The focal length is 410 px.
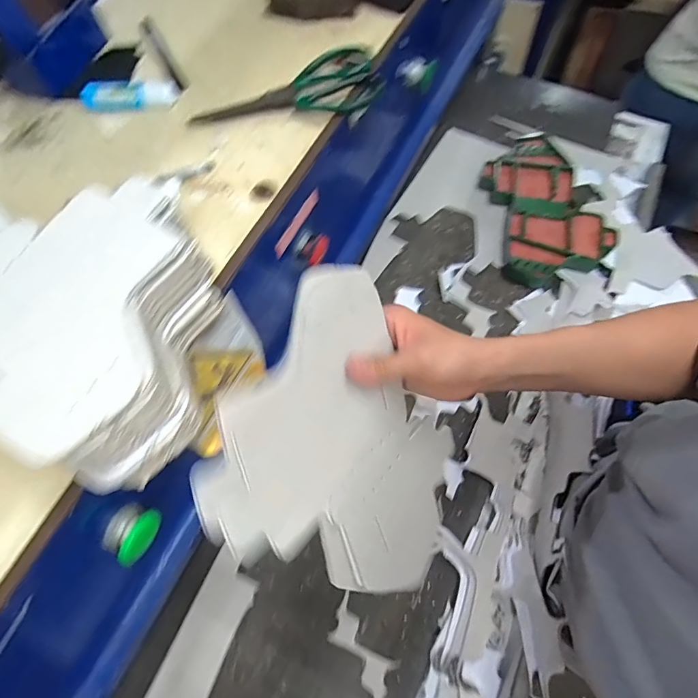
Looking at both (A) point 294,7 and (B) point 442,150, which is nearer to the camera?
(A) point 294,7

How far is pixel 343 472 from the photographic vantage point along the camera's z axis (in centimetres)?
32.9

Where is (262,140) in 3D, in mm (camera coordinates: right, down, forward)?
(-94, -226, 445)

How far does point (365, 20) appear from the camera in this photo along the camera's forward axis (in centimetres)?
49.5

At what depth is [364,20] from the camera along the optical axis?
49.6cm

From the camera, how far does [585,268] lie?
0.704m

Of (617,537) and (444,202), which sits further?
(444,202)

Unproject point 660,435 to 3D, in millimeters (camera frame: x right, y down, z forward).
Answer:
(250, 69, 329)

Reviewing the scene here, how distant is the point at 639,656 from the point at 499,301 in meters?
0.520

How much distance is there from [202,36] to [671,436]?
0.673 metres

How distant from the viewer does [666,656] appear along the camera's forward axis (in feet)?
0.824

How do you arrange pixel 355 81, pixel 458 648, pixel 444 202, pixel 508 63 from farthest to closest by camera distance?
pixel 508 63
pixel 444 202
pixel 458 648
pixel 355 81

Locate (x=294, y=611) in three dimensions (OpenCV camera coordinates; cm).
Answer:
(-7.0, 34.1, 53.3)

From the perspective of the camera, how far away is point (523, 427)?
631 mm

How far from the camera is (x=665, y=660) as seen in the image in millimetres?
251

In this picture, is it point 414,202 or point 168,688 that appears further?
point 414,202

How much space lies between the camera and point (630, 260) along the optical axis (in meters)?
0.727

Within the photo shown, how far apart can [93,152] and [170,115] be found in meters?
0.093

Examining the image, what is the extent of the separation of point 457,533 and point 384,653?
0.567ft

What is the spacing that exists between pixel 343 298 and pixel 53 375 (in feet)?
0.616

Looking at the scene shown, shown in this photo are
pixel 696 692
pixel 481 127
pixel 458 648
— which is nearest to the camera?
pixel 696 692

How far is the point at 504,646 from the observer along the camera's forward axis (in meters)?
0.516

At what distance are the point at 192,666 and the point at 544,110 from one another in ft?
3.925
